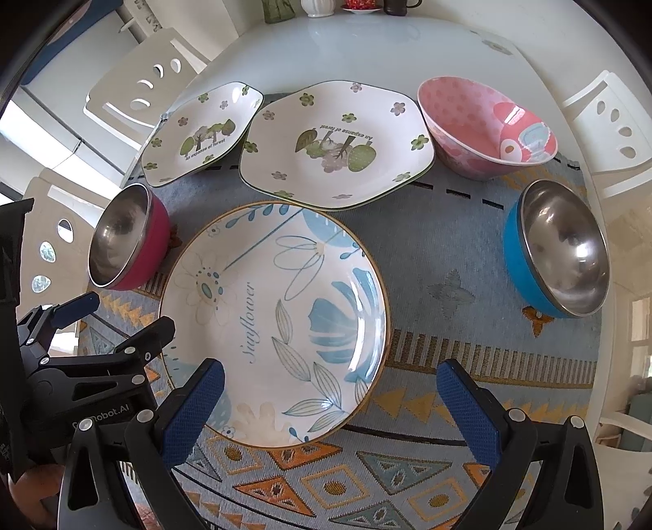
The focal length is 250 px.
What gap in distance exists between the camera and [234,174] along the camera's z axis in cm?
24.0

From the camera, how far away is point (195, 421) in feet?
0.235

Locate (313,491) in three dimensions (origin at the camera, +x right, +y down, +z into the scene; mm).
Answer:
(-10, 171, 155)

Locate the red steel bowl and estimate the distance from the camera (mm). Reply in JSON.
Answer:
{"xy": [126, 237], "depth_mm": 219}

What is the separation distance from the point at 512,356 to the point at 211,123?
0.434m

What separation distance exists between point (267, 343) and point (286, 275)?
5.5 centimetres

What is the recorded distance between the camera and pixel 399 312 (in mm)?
181

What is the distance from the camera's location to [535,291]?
12.4 cm

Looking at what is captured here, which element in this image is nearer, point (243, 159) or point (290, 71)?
point (243, 159)

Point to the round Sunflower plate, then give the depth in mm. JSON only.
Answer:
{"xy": [273, 322], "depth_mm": 190}

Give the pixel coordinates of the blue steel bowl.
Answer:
[558,249]

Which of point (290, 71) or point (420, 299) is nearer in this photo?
point (420, 299)

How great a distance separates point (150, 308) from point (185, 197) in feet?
0.424

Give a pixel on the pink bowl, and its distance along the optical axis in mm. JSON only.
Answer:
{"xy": [485, 126], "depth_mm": 192}

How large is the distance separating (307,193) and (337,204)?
0.140ft

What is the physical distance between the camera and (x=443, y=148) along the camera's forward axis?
177 millimetres

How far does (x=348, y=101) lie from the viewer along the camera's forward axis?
0.234 meters

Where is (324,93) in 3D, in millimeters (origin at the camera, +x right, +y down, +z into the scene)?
(0, -216, 231)

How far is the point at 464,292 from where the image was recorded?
17.4cm

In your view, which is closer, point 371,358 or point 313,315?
point 371,358

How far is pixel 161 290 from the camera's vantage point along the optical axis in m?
0.218
